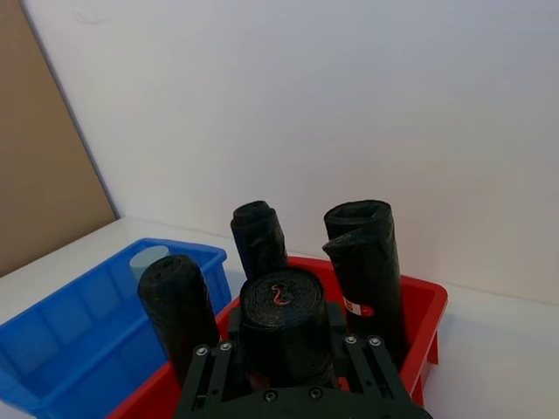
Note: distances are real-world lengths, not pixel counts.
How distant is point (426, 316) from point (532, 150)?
0.555 ft

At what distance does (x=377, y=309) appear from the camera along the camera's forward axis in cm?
25.2

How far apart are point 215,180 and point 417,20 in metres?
0.369

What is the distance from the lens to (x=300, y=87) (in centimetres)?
39.9

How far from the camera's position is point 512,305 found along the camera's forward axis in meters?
0.348

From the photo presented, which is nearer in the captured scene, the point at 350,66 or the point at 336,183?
the point at 350,66

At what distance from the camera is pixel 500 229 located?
0.335 meters

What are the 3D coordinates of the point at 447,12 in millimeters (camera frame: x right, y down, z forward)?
(141, -165, 284)

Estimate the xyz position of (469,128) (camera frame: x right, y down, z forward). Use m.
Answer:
(0.175, -0.074, 0.312)

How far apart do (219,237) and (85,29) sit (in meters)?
0.432

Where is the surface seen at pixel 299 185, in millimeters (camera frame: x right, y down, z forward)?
(29, -33, 465)

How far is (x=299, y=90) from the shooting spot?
40.1 centimetres

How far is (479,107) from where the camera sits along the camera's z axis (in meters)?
0.300

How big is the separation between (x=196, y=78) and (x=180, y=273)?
0.360m

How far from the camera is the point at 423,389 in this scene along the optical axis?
0.924 ft

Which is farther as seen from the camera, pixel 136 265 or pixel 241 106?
pixel 241 106

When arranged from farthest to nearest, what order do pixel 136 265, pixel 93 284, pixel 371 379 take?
1. pixel 93 284
2. pixel 136 265
3. pixel 371 379

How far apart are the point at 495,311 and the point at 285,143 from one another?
0.989 feet

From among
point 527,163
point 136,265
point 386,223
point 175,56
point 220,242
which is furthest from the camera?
point 220,242

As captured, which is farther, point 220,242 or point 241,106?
point 220,242

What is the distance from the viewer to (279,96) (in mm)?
421

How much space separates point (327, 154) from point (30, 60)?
65.4cm

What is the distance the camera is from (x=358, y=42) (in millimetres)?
337
